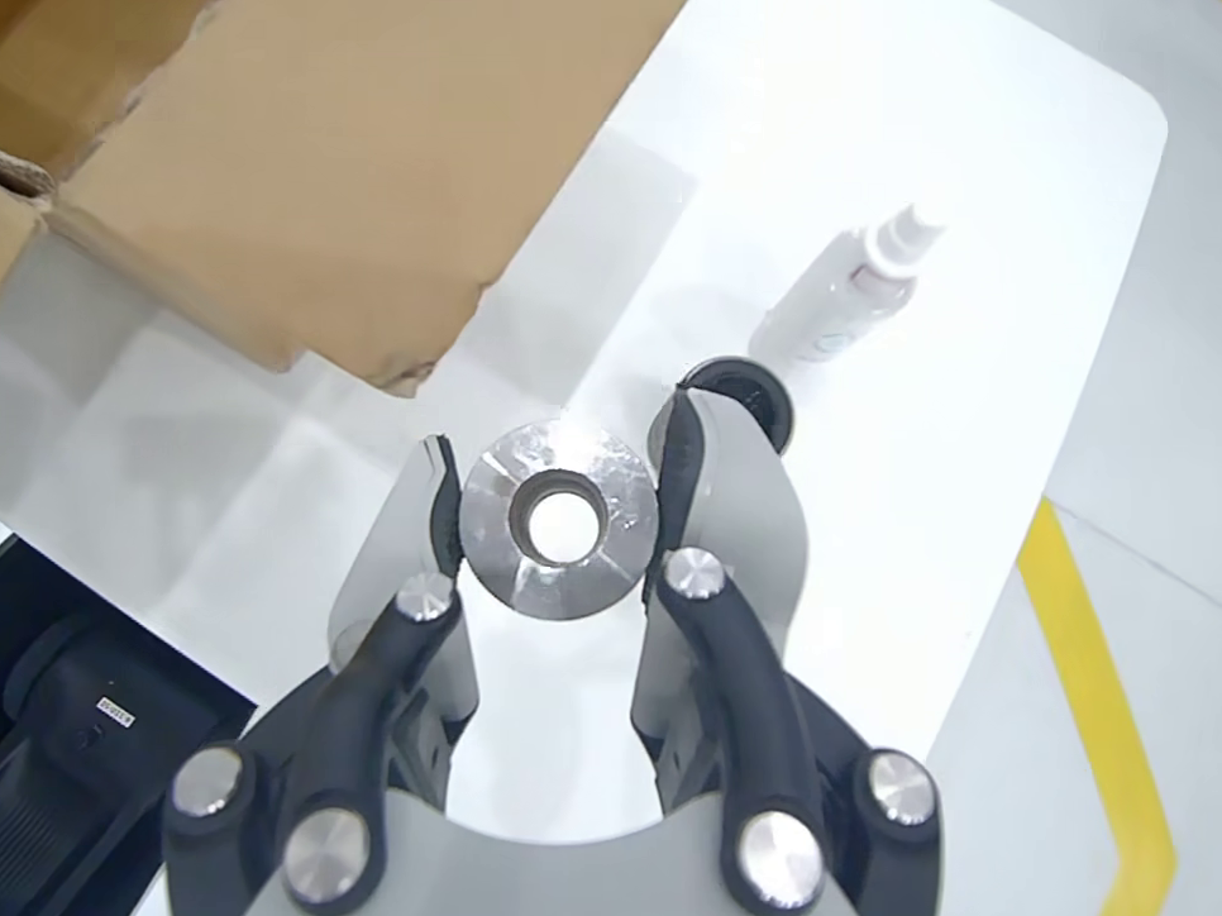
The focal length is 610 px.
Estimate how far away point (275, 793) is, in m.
0.073
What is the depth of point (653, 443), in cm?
31.4
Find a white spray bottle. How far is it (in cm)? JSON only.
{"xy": [853, 289], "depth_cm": 23.0}
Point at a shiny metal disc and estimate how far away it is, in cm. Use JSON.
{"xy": [558, 532], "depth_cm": 11.0}
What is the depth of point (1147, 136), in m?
0.361
